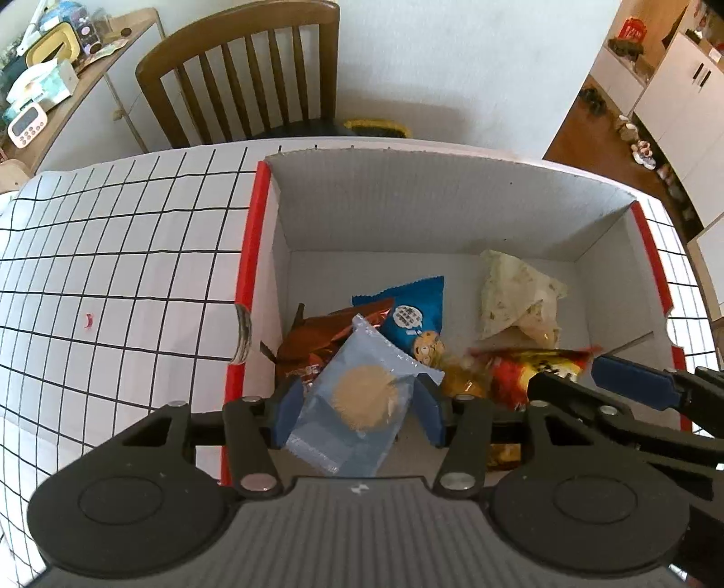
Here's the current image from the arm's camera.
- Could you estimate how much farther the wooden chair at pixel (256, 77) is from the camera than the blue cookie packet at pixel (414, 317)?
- That's about 16.9 in.
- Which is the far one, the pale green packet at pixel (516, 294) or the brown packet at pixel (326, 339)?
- It would be the pale green packet.
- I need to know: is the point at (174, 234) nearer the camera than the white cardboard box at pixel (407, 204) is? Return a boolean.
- False
